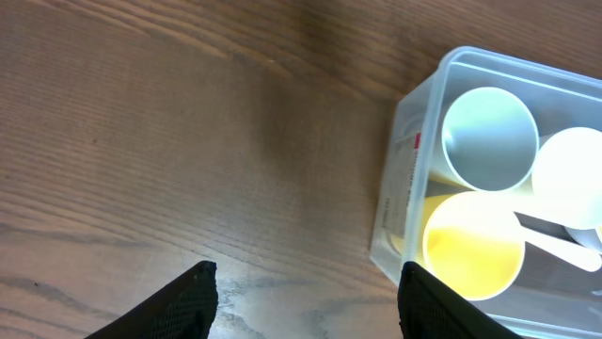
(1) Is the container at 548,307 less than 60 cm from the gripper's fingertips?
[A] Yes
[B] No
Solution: A
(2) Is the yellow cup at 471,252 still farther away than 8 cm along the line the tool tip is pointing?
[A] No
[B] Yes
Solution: B
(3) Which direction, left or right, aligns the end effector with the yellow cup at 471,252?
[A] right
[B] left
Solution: A
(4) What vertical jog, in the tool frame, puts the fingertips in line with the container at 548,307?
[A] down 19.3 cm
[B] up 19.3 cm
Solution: A
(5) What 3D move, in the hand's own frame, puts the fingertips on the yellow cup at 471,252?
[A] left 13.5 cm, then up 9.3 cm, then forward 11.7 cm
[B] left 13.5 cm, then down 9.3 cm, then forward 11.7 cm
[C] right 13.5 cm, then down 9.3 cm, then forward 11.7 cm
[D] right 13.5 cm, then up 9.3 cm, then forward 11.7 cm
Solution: C
